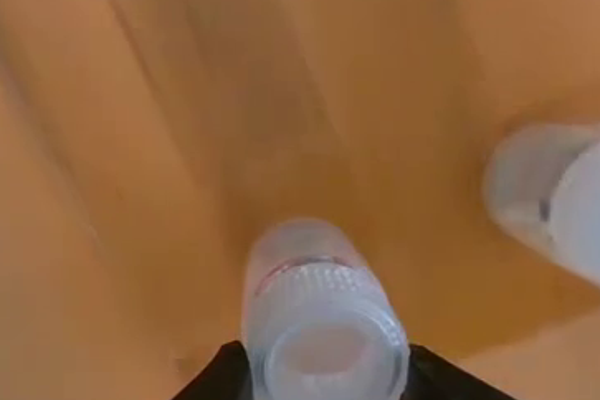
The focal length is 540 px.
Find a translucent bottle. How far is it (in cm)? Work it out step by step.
Pixel: (328, 347)
Edge pixels: (244, 343), (393, 313)
Apparent size = sqrt((393 - 244)^2 + (343 - 313)^2) = 152 px
Real size: about 2.8 cm
Depth = focal length * real size / apparent size = 540 * 2.8 / 152 = 9.9 cm
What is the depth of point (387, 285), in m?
0.167
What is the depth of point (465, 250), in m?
0.163
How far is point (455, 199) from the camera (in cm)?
15.9
